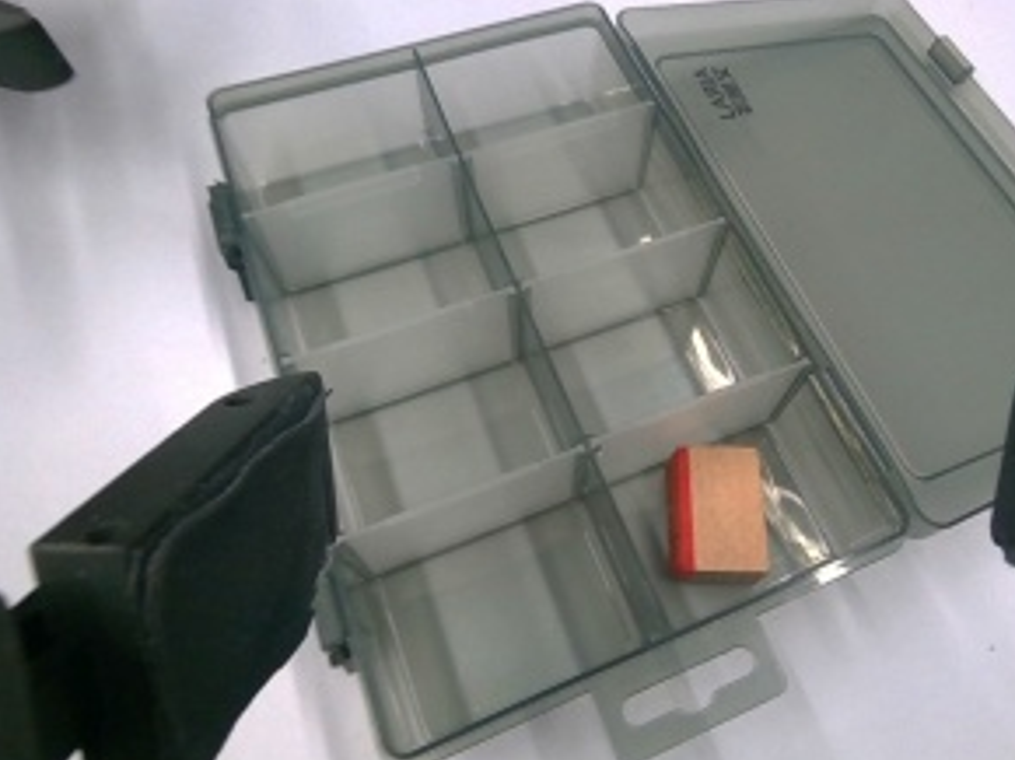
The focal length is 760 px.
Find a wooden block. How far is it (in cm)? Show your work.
Location: (715, 474)
Edges: (719, 446), (719, 579)
Size in the image = 579 − 446 = 133 px
Real size ≈ 3.6 cm
Distance = focal length × real size / size in the image = 760 × 3.6 / 133 = 20.6 cm
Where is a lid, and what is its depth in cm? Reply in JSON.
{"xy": [960, 285], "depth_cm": 26.1}
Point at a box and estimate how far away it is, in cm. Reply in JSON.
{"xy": [775, 313], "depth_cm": 21.1}
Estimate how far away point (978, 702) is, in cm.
20.5
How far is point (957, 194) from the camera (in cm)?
27.9
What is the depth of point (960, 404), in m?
0.237
